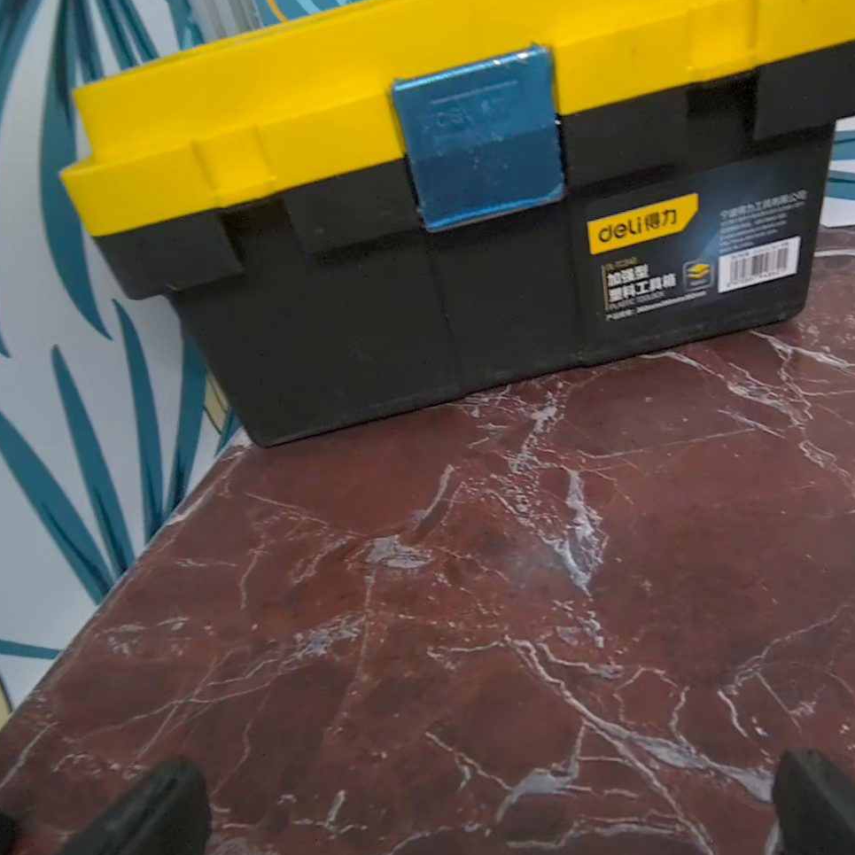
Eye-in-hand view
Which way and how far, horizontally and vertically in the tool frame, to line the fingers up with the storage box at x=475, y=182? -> It's 0.006 m to the left and 0.065 m up in the gripper's frame.
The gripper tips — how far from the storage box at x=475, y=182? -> About 0.226 m from the storage box at x=475, y=182.
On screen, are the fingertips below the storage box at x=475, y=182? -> Yes.
